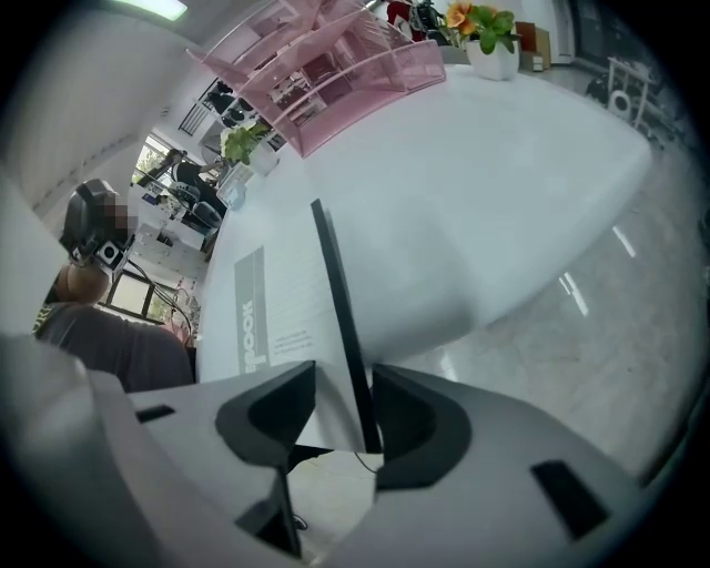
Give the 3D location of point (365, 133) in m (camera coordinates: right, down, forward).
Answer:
(0.029, -0.224, 0.201)

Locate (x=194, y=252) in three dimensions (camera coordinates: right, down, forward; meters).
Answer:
(-3.674, -0.744, 3.211)

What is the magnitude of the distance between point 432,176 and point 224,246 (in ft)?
1.33

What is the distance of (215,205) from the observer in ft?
5.42

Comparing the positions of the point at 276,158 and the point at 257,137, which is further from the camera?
the point at 276,158

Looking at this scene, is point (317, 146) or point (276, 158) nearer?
point (317, 146)

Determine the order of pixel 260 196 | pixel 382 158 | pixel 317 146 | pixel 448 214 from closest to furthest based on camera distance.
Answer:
pixel 448 214, pixel 382 158, pixel 317 146, pixel 260 196

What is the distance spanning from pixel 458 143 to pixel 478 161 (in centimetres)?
3.5

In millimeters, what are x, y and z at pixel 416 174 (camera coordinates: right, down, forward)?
(65, -101, 133)

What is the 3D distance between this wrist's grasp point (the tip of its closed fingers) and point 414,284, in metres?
0.07

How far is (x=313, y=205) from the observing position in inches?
7.55

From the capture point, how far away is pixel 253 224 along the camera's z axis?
27.3cm

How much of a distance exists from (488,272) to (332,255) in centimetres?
12.1

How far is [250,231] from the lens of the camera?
10.63 inches

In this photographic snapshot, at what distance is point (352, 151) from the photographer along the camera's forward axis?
7.82 inches

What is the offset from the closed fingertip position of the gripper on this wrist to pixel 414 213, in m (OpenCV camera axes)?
(0.061, -0.109, 0.016)

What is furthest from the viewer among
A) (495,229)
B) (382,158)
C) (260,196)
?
(260,196)

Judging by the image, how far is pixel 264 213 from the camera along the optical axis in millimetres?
264

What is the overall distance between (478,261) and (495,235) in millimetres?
23

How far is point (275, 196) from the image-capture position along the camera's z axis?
10.51 inches

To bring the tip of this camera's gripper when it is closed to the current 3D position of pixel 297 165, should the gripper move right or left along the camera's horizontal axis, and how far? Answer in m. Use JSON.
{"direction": "left", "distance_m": 0.084}

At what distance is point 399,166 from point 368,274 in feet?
0.39

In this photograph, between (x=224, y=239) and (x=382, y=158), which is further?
(x=224, y=239)

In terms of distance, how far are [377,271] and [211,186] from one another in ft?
7.96

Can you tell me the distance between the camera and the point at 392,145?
163mm

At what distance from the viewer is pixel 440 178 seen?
0.393ft
